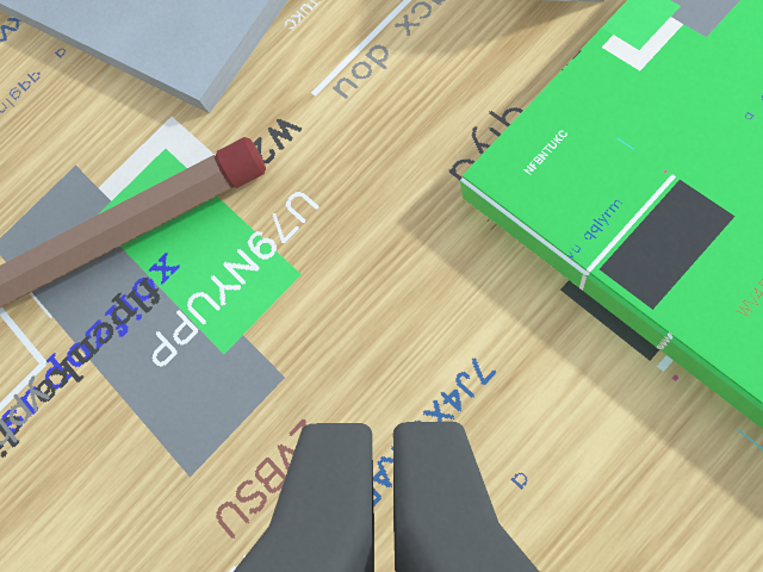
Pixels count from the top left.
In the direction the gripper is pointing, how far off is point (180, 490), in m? About 0.049 m.
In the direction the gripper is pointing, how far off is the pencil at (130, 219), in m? About 0.088 m.
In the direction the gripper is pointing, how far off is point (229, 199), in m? About 0.097 m.
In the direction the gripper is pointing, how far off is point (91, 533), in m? About 0.046 m.
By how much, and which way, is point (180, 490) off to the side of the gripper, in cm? Estimate: 4.5 cm left.
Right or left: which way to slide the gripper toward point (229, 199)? Left, that's it.
